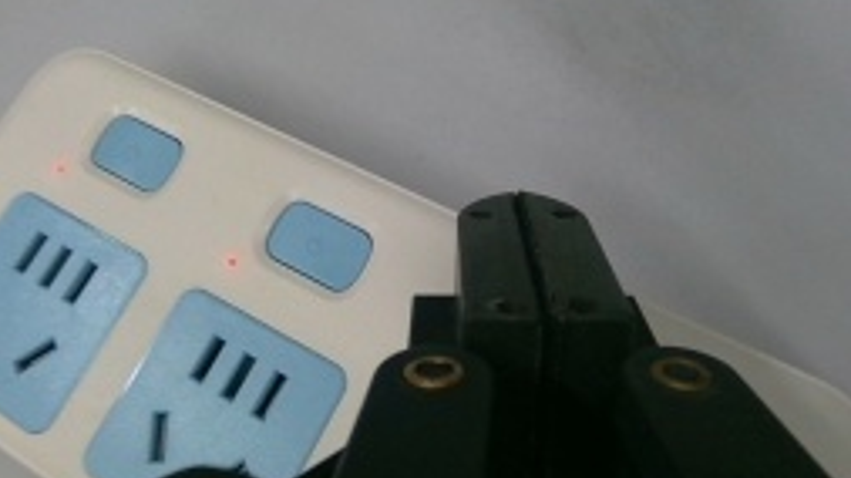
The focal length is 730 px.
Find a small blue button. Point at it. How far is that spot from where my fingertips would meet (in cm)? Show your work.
Where the fingertips would meet: pixel (496, 254), depth ≈ 11.2 cm
Small blue button: pixel (317, 244), depth ≈ 12.1 cm
Forward = object depth - fingertip depth = 12.1 - 11.2 = 0.9 cm
Right of the fingertips ≈ -2.9 cm
Down from the fingertips ≈ -0.1 cm
Straight-line distance = sqrt(forward^2 + right^2 + down^2) = sqrt(0.9^2 + (-2.9)^2 + (-0.1)^2) = 3.0 cm
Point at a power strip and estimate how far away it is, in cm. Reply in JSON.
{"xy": [159, 274], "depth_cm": 12.5}
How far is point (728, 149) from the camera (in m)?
0.14
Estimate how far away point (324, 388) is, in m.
0.11
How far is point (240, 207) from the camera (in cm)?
12.6
